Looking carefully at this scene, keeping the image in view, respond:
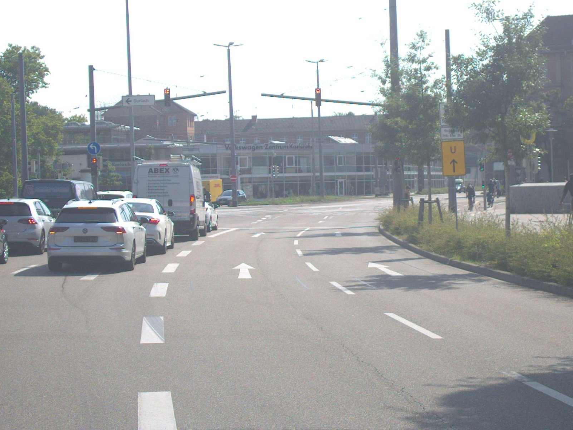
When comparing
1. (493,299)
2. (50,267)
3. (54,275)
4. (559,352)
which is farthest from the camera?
(50,267)

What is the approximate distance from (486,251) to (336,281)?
17.1ft

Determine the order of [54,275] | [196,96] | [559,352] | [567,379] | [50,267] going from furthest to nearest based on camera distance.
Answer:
[196,96]
[50,267]
[54,275]
[559,352]
[567,379]

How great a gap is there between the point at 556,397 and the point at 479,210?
25.0 metres

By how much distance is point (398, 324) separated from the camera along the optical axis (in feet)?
47.3

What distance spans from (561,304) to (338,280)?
5.58 metres

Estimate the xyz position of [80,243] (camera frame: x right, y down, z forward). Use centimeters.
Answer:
(-408, 55, 2430)

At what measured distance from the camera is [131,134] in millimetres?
55561

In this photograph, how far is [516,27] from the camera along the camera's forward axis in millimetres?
25062

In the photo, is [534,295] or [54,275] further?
[54,275]

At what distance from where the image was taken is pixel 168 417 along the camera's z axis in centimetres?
851

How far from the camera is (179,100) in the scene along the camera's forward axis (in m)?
55.3

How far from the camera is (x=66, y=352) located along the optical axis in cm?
1203

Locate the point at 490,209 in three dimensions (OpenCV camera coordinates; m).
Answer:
(5.28, -0.15, 31.74)

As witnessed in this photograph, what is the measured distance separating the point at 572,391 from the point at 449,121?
21742 mm

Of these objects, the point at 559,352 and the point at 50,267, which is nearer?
the point at 559,352

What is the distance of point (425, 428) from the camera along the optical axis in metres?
8.06

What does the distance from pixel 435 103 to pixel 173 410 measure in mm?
28476

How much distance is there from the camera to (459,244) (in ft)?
90.0

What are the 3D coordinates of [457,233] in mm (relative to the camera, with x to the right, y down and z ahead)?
(4411, 473, 31778)

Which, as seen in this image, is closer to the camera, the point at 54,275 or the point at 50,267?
the point at 54,275

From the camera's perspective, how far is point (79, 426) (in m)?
8.20

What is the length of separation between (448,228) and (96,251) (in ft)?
38.6
